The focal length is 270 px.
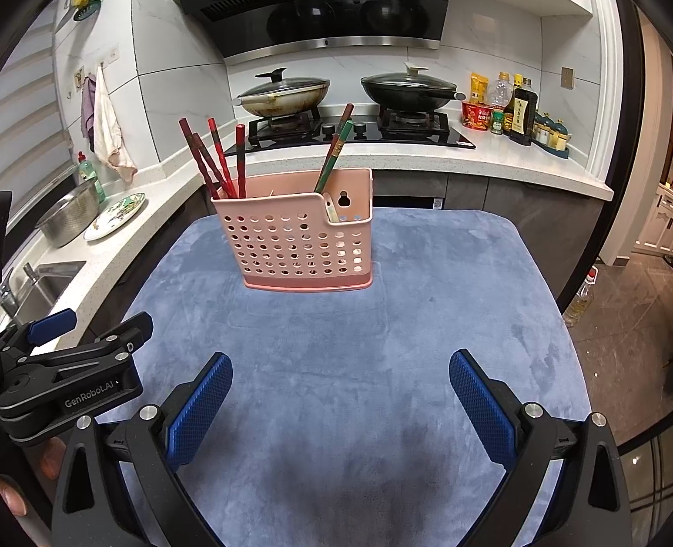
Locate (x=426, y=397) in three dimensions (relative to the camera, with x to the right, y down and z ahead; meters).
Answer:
(0.091, 0.126, 0.241)

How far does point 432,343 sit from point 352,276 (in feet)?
0.431

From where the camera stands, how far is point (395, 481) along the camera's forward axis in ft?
0.605

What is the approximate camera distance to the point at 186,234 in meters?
0.501

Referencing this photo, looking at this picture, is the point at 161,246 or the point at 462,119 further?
the point at 462,119

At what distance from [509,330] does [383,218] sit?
0.946 feet

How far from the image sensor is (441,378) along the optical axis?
255 mm

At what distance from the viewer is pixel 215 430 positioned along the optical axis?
22.9 centimetres

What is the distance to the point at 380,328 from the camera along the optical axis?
31.0cm

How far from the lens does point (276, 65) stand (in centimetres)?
87.9

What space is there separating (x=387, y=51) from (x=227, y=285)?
1.080 m

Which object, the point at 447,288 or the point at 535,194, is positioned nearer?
the point at 447,288

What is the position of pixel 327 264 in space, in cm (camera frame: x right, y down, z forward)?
(-1.1, -1.1, 33.4)

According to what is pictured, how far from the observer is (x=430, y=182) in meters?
0.635

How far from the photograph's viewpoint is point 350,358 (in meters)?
0.285

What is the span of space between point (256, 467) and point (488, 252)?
17.18 inches

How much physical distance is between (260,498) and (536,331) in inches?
14.56

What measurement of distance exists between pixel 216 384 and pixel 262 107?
84.2cm

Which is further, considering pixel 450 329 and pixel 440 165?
pixel 440 165

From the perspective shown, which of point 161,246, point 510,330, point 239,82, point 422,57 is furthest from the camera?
point 239,82

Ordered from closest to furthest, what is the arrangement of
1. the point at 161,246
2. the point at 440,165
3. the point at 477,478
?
the point at 477,478
the point at 161,246
the point at 440,165

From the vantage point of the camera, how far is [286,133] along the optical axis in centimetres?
78.2

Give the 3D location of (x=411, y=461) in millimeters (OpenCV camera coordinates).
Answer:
(68, 172, 197)
